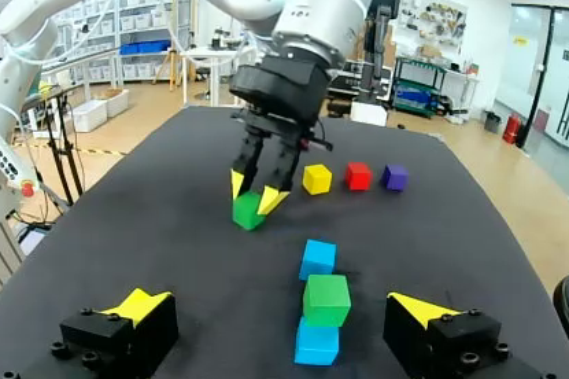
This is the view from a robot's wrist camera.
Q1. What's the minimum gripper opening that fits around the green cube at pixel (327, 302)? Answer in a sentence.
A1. The width of the green cube at pixel (327, 302) is 3.4 cm.

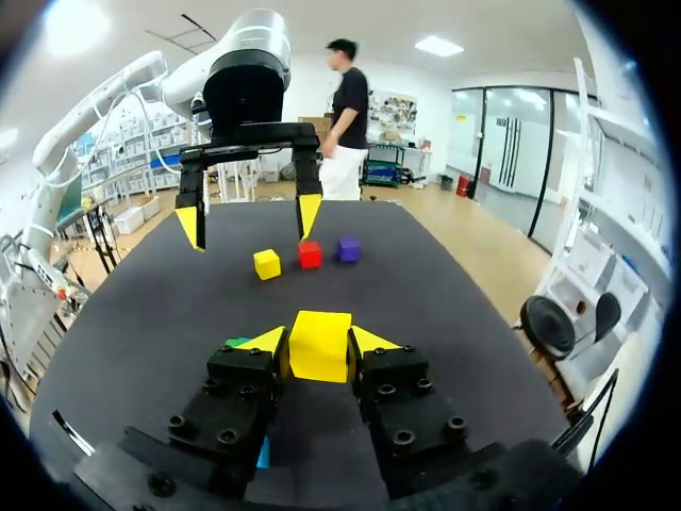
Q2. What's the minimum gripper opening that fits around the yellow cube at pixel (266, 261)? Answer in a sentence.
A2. The width of the yellow cube at pixel (266, 261) is 3.8 cm.

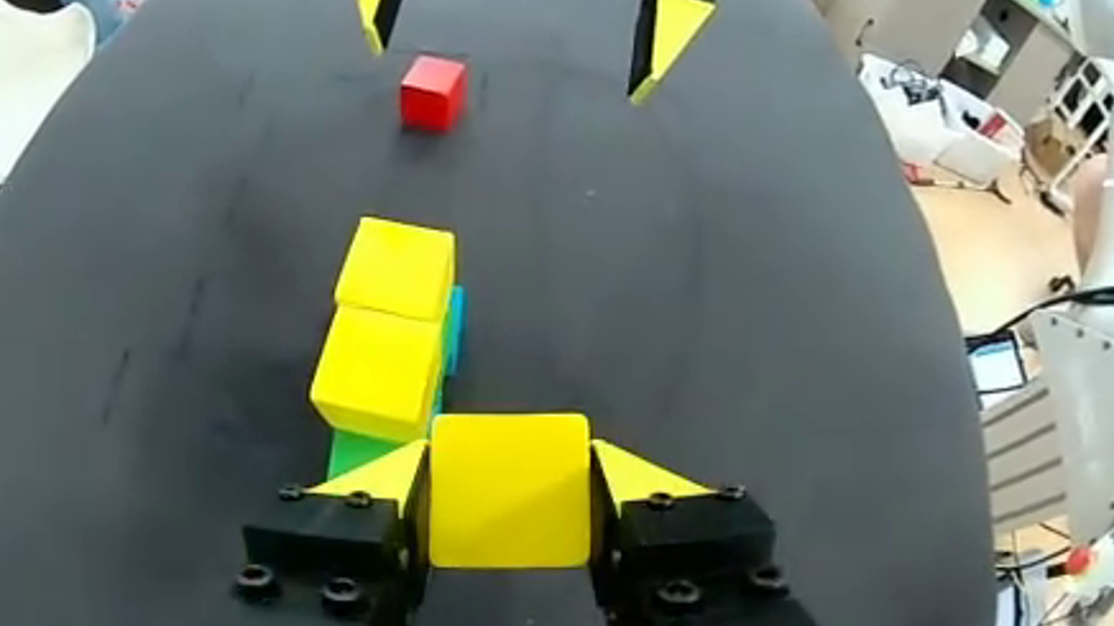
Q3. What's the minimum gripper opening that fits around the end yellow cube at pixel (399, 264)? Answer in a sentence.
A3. The width of the end yellow cube at pixel (399, 264) is 3.4 cm.

